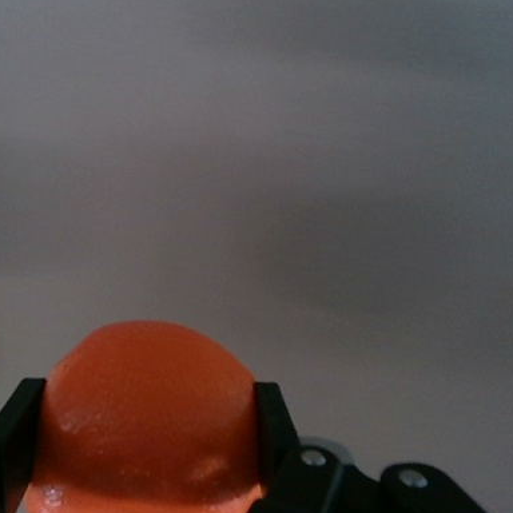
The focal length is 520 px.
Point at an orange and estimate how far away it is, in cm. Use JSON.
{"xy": [146, 457], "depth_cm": 12.1}
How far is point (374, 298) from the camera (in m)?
0.34
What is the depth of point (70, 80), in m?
0.28
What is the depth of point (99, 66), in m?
0.27
